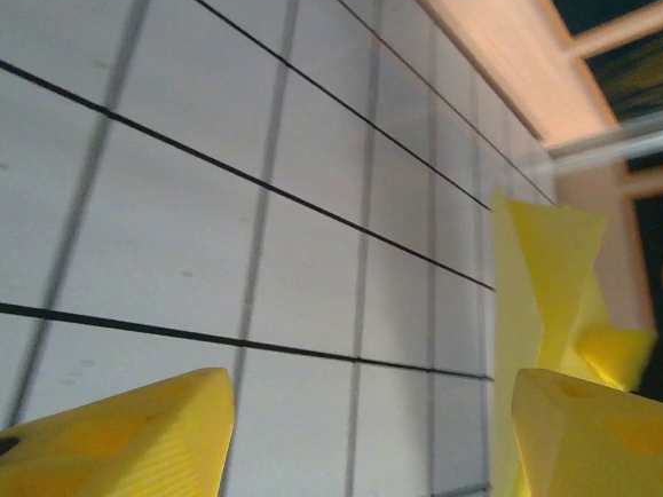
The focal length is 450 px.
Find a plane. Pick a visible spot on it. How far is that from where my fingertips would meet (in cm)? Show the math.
Where the fingertips would meet: at (371, 389), depth ≈ 9.4 cm
Plane: at (538, 279), depth ≈ 24.8 cm
Ahead = object depth − fingertip depth = 24.8 − 9.4 = 15.4 cm
Right of the fingertips ≈ 9.4 cm
Down from the fingertips ≈ -0.4 cm
Distance = √(ahead² + right² + down²) = √(15.4² + 9.4² + (-0.4)²) = 18.0 cm
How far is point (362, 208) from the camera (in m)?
0.367
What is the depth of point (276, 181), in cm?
30.2
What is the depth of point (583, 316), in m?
0.251
